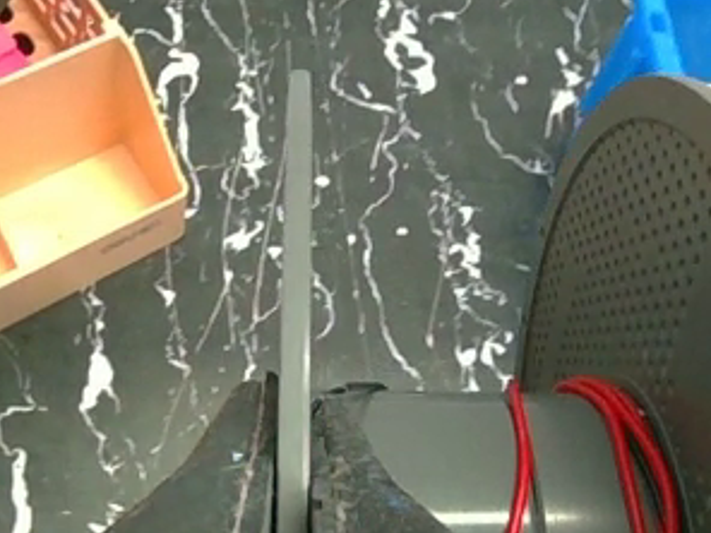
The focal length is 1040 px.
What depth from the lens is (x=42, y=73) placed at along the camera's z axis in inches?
17.21

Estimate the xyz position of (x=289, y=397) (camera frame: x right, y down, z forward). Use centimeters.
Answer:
(-0.8, 1.5, 11.9)

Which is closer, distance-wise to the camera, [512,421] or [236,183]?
[512,421]

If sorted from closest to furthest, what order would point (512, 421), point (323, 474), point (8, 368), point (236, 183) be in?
1. point (323, 474)
2. point (512, 421)
3. point (8, 368)
4. point (236, 183)

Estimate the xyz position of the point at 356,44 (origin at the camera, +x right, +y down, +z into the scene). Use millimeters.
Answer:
(0, -124, 585)

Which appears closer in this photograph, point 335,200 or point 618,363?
point 618,363

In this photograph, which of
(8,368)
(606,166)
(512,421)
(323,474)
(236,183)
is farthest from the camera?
(236,183)

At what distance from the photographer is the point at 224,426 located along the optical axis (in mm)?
129

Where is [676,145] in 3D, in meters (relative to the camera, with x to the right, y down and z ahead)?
(0.050, -0.019, 0.164)

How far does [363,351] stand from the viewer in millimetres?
497

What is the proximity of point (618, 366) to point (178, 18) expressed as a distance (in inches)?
17.55

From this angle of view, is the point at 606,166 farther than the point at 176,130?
No

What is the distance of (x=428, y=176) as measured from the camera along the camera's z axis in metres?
0.550

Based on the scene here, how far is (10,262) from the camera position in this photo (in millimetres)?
454

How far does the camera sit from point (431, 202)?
0.542m

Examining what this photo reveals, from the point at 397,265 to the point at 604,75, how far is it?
136 millimetres

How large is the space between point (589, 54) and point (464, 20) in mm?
75

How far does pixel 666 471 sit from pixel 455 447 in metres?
0.032

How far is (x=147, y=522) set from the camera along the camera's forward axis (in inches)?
3.74

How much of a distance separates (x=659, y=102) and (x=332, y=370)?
33.4 cm

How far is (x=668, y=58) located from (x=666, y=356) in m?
0.330

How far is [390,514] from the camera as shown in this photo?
3.85 inches

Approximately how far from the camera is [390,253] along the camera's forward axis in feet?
1.721
